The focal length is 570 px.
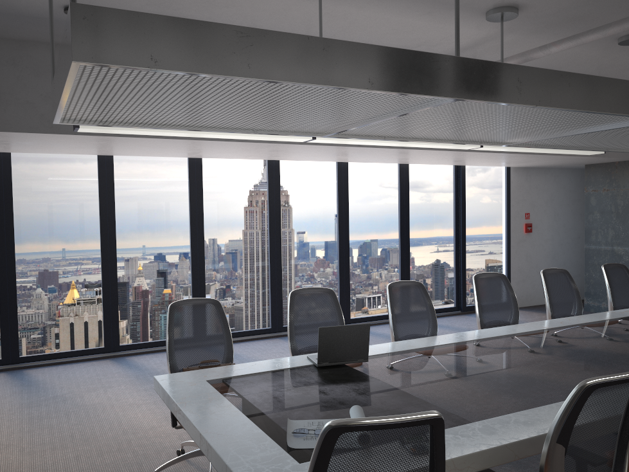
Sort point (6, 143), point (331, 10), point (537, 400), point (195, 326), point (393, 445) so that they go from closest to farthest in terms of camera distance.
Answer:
point (393, 445)
point (537, 400)
point (195, 326)
point (331, 10)
point (6, 143)

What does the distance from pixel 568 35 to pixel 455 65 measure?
10.6 ft

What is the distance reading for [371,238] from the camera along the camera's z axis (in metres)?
9.04

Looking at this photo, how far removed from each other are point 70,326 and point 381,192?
4.94 m

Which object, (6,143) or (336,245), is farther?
(336,245)

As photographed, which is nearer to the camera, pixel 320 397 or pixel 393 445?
pixel 393 445

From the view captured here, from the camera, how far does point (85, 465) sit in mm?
4092

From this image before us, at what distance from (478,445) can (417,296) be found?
8.49 feet

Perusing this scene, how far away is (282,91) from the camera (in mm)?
2492

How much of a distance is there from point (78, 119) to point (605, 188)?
889 cm

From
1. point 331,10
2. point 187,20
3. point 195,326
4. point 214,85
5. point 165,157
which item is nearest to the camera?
point 187,20

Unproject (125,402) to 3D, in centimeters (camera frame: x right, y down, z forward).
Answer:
(-181, 160, 545)

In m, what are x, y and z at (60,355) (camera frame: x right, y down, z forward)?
(-3.14, 1.47, 7.00)

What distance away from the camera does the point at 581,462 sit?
7.68 ft

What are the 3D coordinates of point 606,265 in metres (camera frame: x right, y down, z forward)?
(3.24, 0.32, 6.33)

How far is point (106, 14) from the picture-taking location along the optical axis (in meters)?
1.92

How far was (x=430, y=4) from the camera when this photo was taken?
4.34 metres

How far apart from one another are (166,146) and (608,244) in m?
7.39

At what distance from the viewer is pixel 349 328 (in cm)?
382

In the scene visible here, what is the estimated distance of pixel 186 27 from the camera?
2.05m

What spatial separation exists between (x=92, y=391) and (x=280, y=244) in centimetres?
338

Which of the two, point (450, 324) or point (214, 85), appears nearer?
point (214, 85)

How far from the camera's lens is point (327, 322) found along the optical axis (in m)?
4.64
